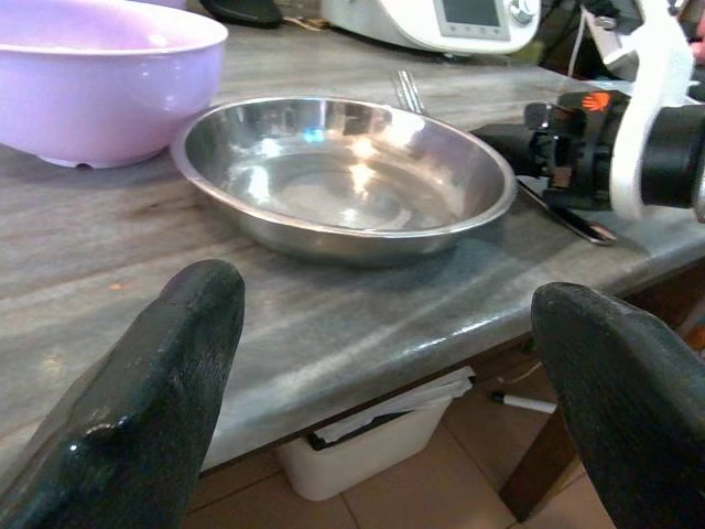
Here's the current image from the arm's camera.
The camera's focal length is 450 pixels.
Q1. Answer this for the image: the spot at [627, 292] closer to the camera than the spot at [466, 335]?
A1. no

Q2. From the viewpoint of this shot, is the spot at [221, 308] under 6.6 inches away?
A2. yes

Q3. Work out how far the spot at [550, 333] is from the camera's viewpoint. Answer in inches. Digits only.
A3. 4

